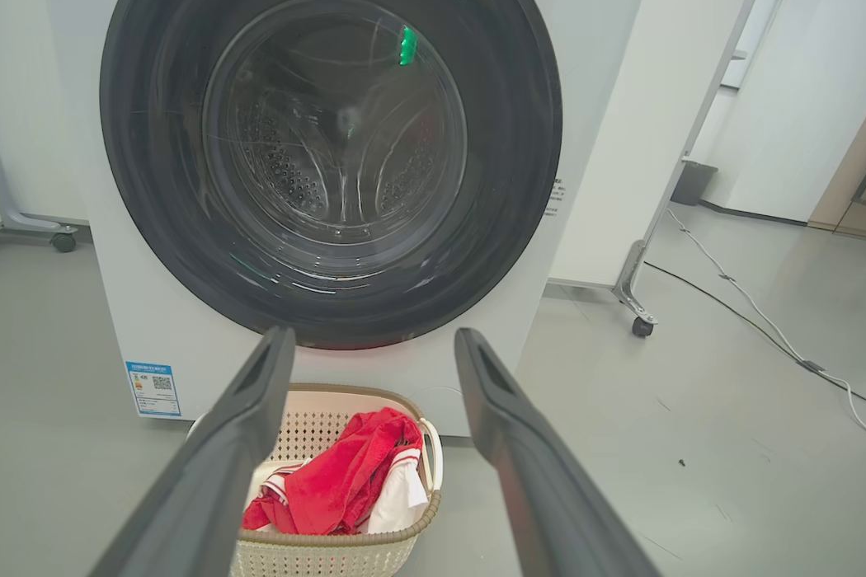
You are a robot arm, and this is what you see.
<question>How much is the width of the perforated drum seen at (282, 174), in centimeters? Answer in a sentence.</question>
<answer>The physical width of the perforated drum seen at (282, 174) comes out to 28.4 cm.</answer>
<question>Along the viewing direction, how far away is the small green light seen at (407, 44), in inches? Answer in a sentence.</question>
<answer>The distance from the camera to the small green light seen at (407, 44) is 15.4 in.</answer>
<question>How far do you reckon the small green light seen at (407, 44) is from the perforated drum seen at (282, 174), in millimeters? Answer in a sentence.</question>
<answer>Going straight from the small green light seen at (407, 44) to the perforated drum seen at (282, 174) covers 204 mm.</answer>
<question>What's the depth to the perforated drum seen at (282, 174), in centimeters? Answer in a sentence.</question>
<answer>In this image, the depth of the perforated drum seen at (282, 174) is roughly 49.0 cm.</answer>
